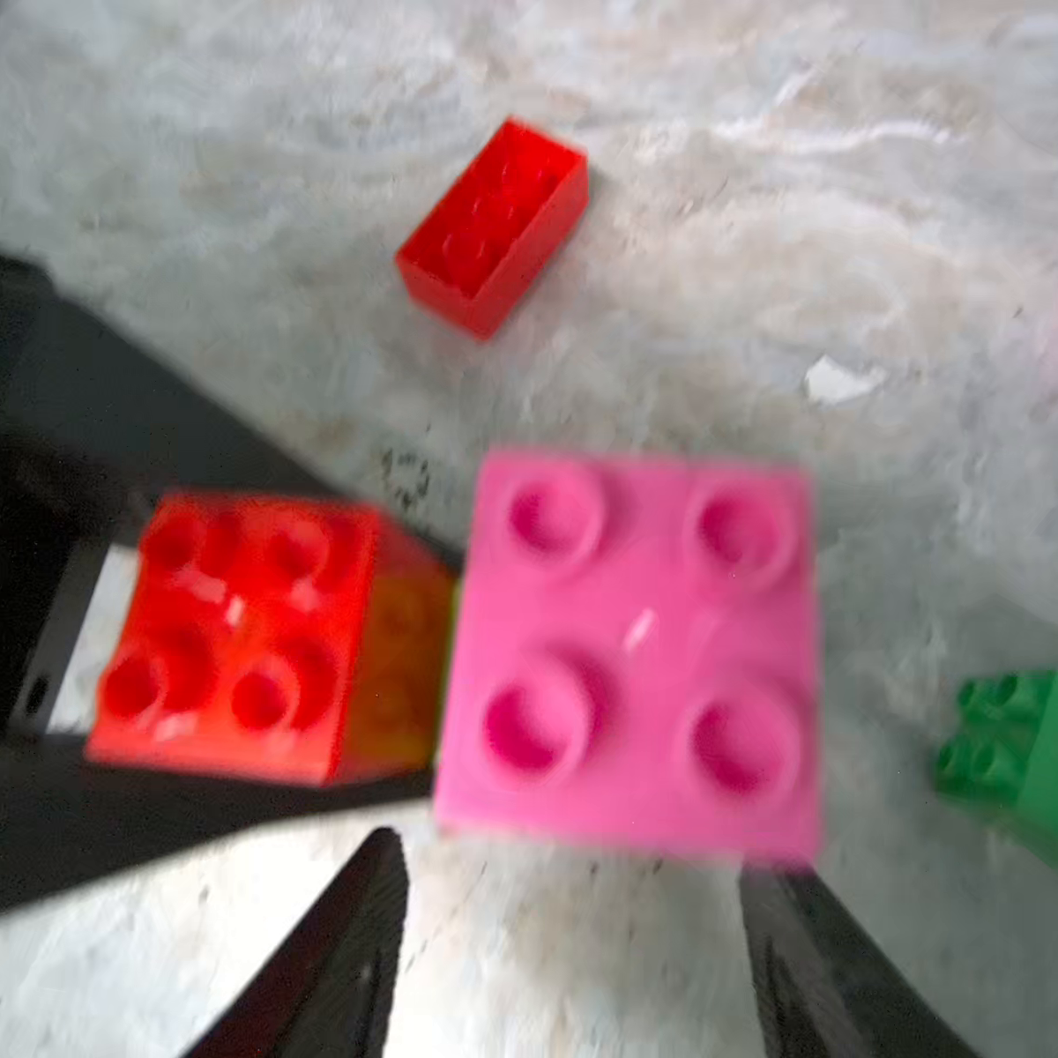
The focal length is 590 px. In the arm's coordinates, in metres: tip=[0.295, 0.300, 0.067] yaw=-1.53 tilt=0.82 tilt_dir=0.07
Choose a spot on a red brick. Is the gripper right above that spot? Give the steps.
Red brick: at (238, 641)
Where the gripper would land: (570, 825)
Offset right in the image ~ -0.040 m
Offset up in the image ~ 0.027 m
Image right, in the arm's axes = (cos(yaw), sin(yaw)) = (cos(-1.53), sin(-1.53)) = (0.041, -0.999)
Image up, in the arm's axes = (-sin(yaw), cos(yaw)) = (0.999, 0.041)
Move = offset right * image right + offset up * image up = -0.040 * (0.041, -0.999) + 0.027 * (0.999, 0.041) = (0.025, 0.041) m
Target = tip + move = (0.295, 0.300) + (0.025, 0.041) = (0.320, 0.341) m
Distance to move = sqrt(0.025**2 + 0.041**2) = 0.048 m
Lined up (within 0.02 m)? 0.048 >= 0.02, so no
